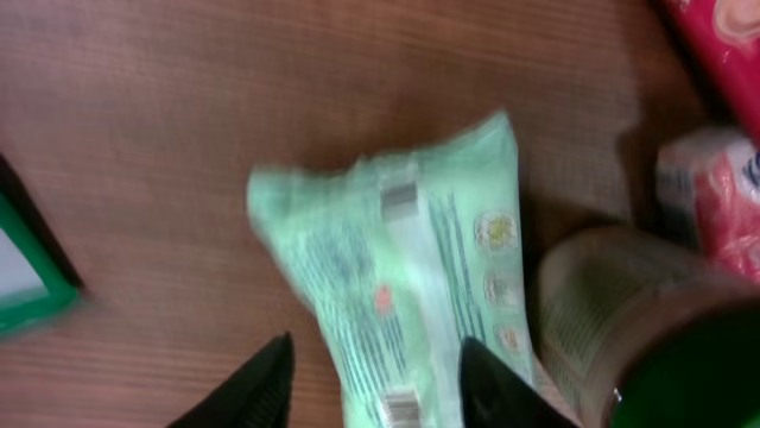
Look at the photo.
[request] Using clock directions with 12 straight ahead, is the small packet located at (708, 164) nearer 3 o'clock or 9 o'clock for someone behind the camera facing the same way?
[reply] 3 o'clock
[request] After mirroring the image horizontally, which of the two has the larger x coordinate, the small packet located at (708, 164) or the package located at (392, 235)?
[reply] the package
